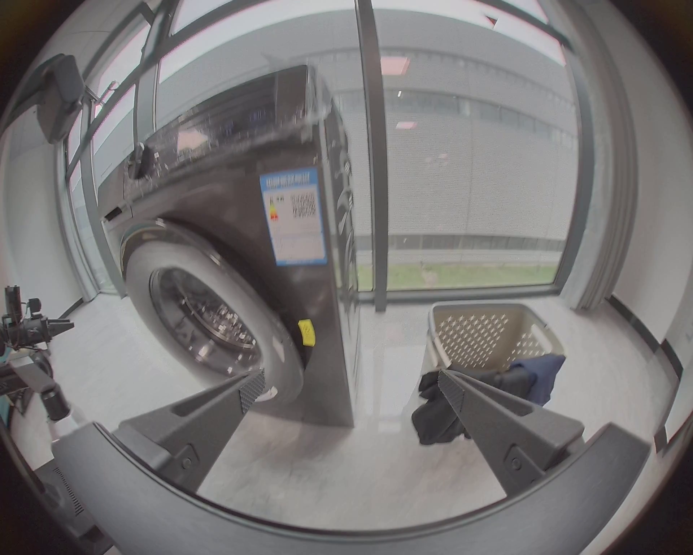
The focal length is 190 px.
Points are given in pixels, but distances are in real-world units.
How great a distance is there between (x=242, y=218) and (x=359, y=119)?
2.696 feet

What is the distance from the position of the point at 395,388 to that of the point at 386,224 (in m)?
0.684

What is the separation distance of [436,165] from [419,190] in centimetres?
15.7

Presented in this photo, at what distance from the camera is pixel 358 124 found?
27.77 inches

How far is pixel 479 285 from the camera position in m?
1.108

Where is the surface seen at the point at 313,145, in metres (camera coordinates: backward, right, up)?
(-0.166, -0.034, 0.134)

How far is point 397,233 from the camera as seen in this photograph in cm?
99.6

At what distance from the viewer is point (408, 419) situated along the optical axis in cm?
53.0

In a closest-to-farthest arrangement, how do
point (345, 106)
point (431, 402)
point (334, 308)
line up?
point (334, 308) < point (431, 402) < point (345, 106)

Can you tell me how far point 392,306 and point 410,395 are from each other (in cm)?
55.3

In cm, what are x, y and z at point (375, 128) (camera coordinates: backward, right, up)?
(-63.3, 11.4, 60.0)

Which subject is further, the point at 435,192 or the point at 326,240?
the point at 435,192

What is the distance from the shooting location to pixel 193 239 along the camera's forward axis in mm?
189

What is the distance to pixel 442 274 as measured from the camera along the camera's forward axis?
109.1cm

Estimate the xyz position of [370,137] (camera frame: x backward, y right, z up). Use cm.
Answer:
(-65.4, 9.6, 57.0)

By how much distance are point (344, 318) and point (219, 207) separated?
0.239 metres

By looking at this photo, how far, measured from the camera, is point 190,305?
0.420 metres

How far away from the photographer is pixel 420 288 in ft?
3.766

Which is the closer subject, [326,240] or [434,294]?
[326,240]

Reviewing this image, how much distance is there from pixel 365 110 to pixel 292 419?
4.104 feet

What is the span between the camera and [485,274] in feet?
3.493

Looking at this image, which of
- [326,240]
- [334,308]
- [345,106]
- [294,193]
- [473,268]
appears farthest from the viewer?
[473,268]

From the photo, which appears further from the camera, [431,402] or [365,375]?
[365,375]
